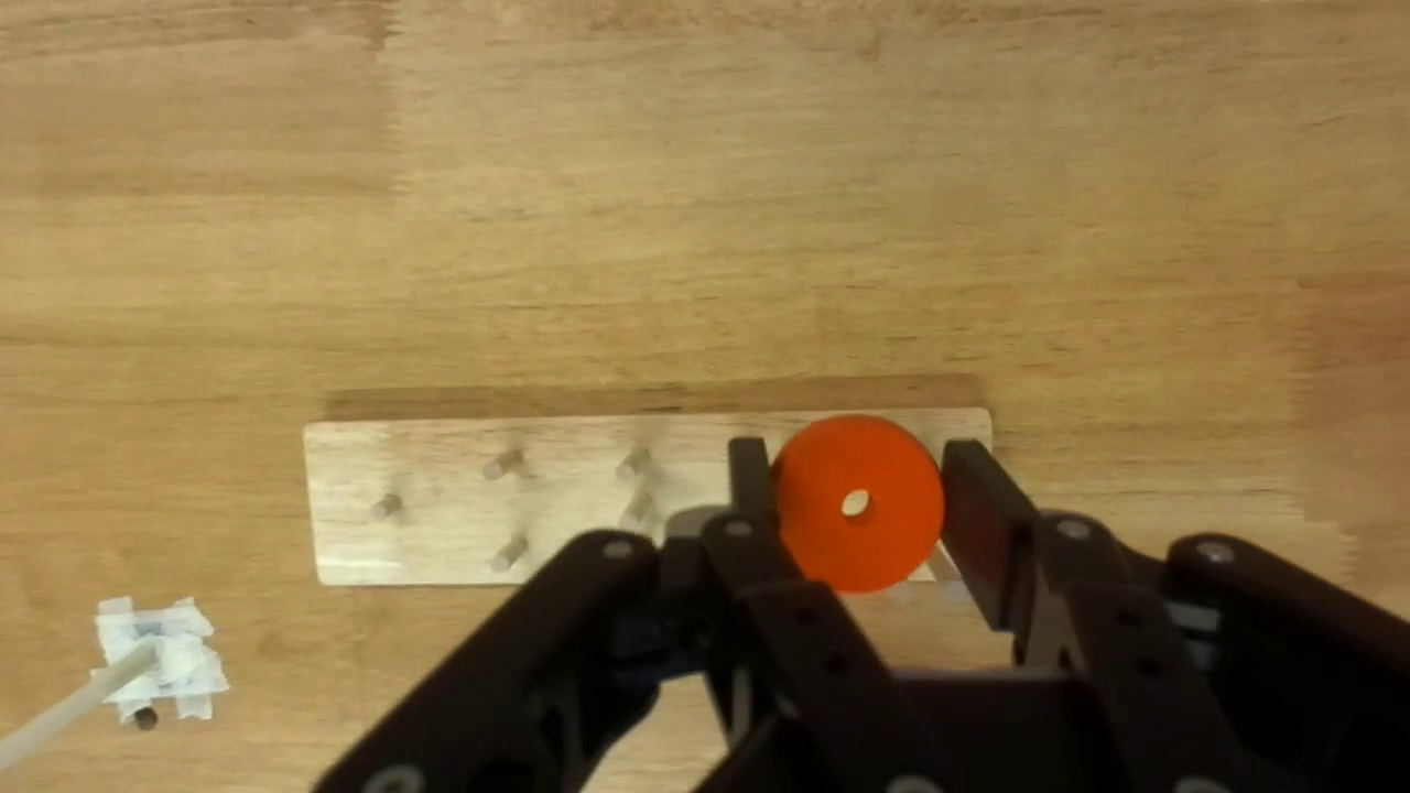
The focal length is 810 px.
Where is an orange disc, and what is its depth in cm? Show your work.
Location: (859, 491)
Opposite edges: (849, 415), (871, 590)
Size in pixels = sqrt((871 - 849)^2 + (590 - 415)^2) = 176 px
True size ≈ 3.5 cm
Distance = focal length * true size / size in pixels = 810 * 3.5 / 176 = 16.1 cm
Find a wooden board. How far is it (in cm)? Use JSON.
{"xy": [413, 460], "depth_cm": 25.7}
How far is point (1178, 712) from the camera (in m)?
0.079
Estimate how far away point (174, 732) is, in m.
0.287
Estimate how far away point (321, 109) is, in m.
0.257
